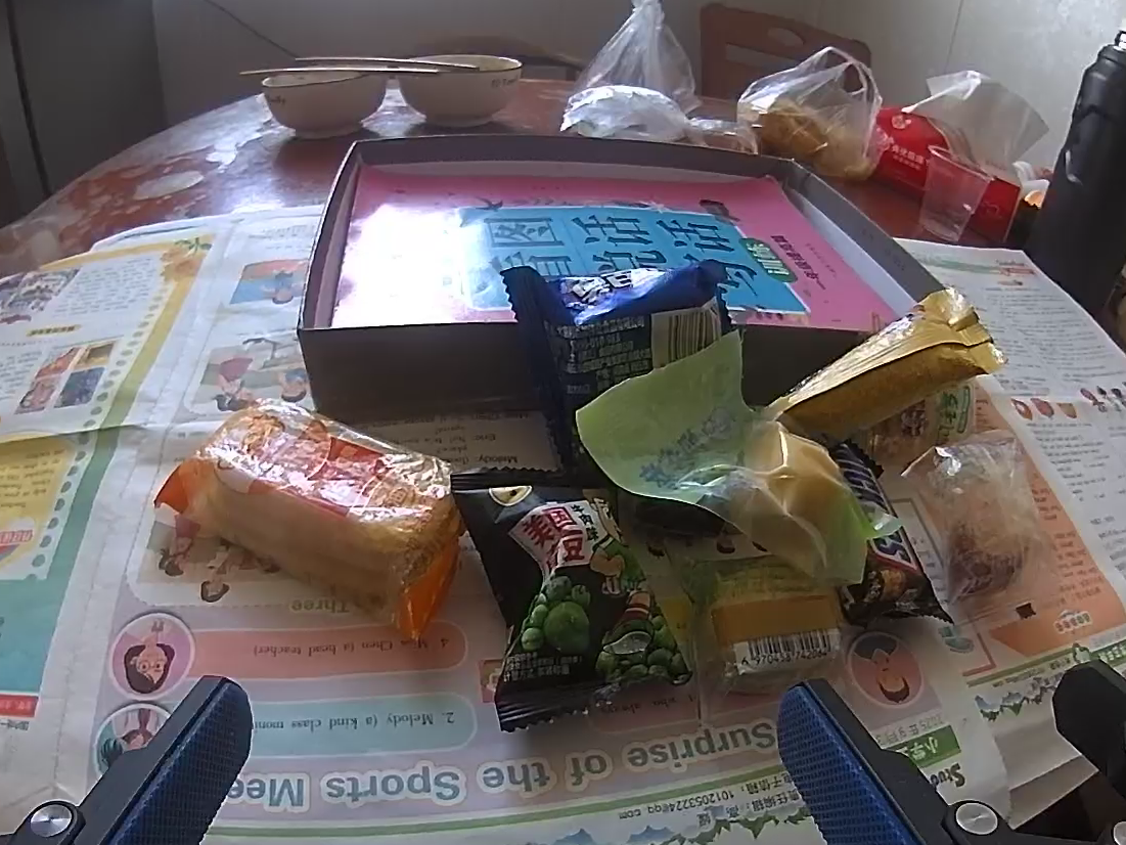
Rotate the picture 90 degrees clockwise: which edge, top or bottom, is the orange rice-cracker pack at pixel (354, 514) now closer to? top
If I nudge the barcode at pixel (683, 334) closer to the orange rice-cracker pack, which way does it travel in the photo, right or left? left
